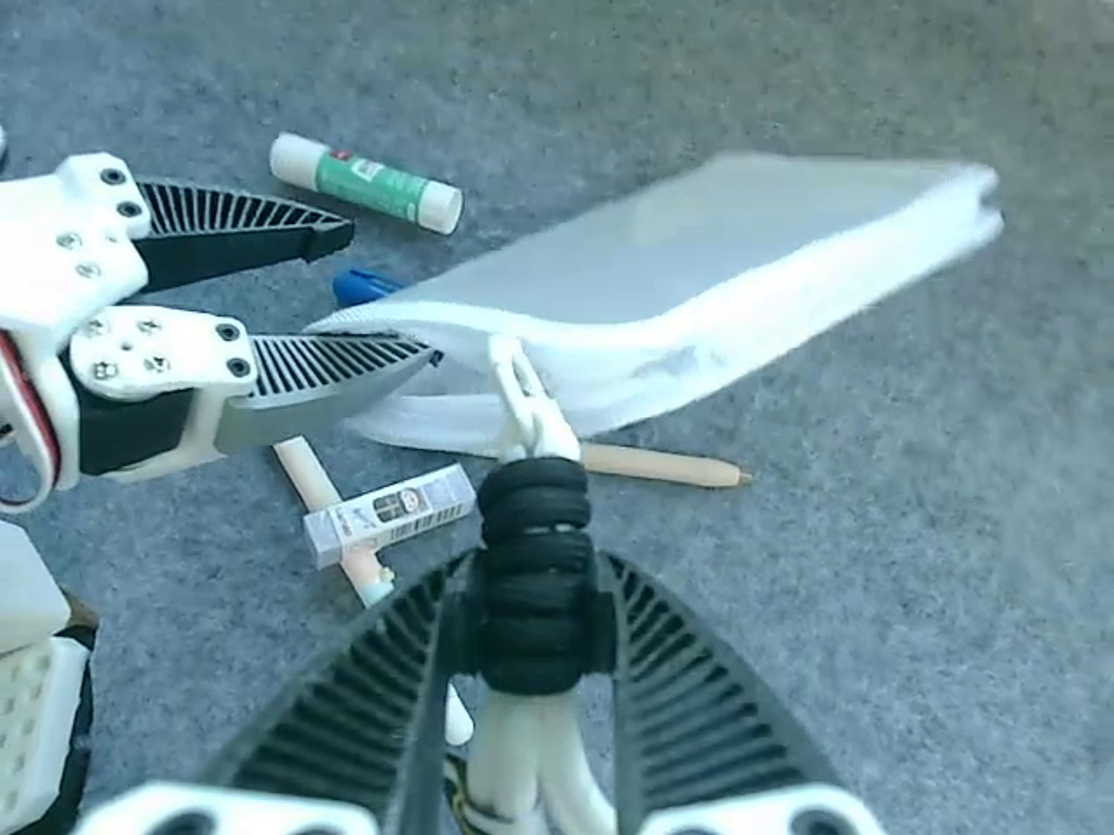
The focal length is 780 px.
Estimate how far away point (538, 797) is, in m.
0.118
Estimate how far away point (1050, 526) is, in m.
0.314
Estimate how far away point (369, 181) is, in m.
0.331
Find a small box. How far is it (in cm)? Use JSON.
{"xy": [408, 508], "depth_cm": 28.3}
